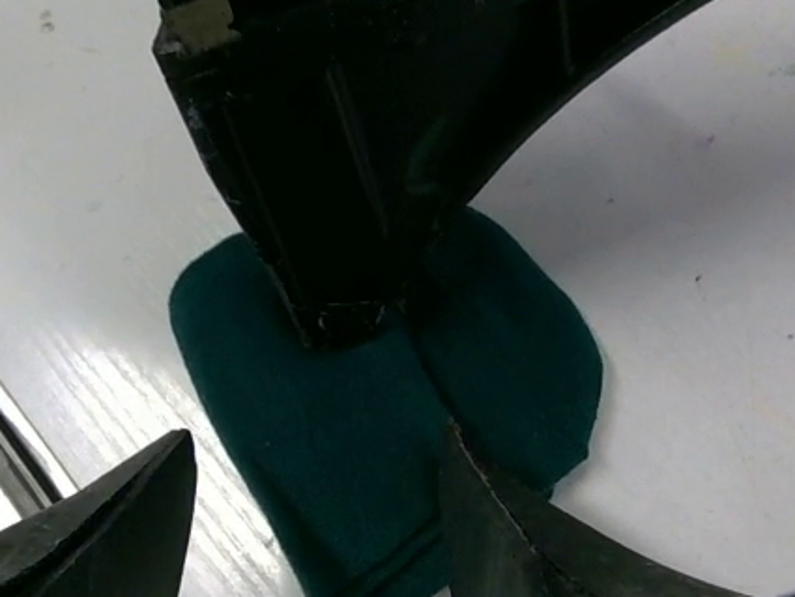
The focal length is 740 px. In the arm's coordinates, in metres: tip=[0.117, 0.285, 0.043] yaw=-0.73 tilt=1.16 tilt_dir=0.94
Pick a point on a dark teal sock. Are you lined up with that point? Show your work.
Dark teal sock: at (333, 436)
Going straight down, the gripper lands at: (332, 461)
Offset right in the image ≈ 0.000 m
Offset up in the image ≈ 0.006 m
Image right, in the arm's axes = (cos(yaw), sin(yaw)) = (cos(-0.73), sin(-0.73)) = (0.745, -0.667)
Image up, in the arm's axes = (-sin(yaw), cos(yaw)) = (0.667, 0.745)
Move = offset right · image right + offset up · image up = 0.000 · (0.745, -0.667) + 0.006 · (0.667, 0.745) = (0.004, 0.004) m
Goal = tip + move = (0.117, 0.285) + (0.004, 0.004) = (0.121, 0.289) m
Distance to move = √(0.004² + 0.004²) = 0.006 m
Lined up (within 0.02 m)? 0.006 < 0.02, so yes
